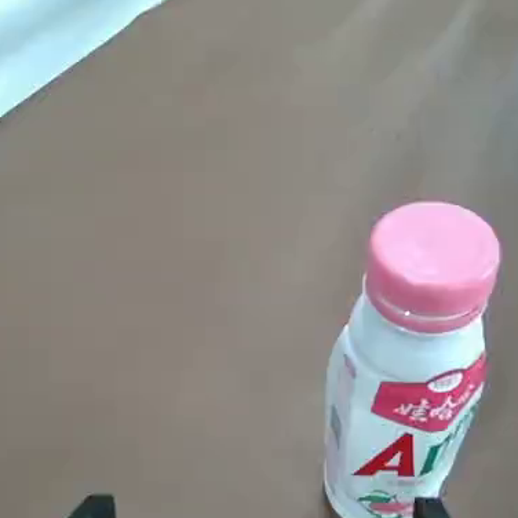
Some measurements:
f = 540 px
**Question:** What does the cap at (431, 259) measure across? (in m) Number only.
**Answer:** 0.038

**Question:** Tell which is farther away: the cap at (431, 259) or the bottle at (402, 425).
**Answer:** bottle

